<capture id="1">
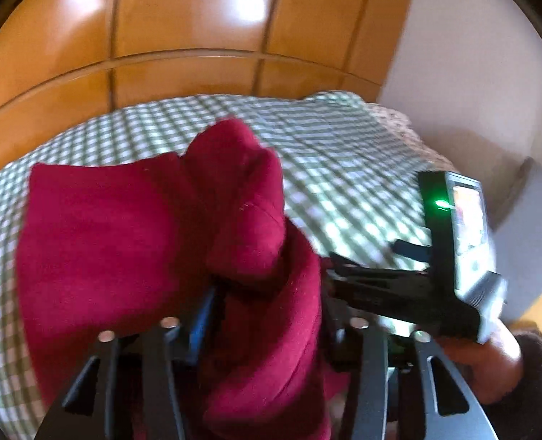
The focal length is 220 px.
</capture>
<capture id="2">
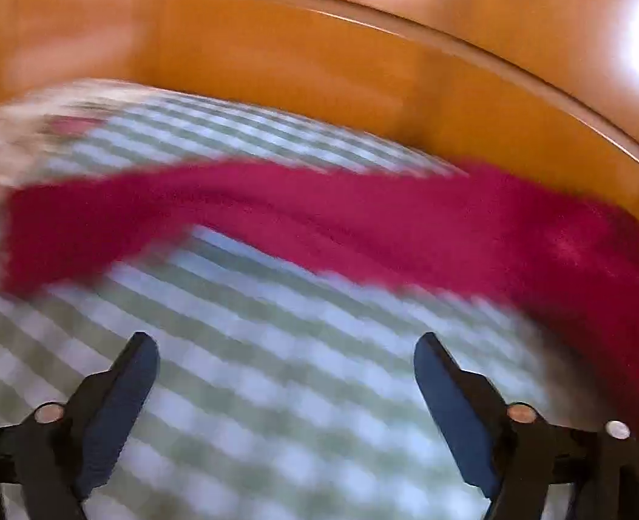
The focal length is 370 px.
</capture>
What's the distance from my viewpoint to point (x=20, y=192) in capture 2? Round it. 20 centimetres
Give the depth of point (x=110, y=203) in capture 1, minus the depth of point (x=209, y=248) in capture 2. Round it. -10 centimetres
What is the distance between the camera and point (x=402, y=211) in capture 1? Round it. 27 centimetres
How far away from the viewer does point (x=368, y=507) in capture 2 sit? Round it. 14 centimetres
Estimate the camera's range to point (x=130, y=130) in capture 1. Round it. 28 centimetres
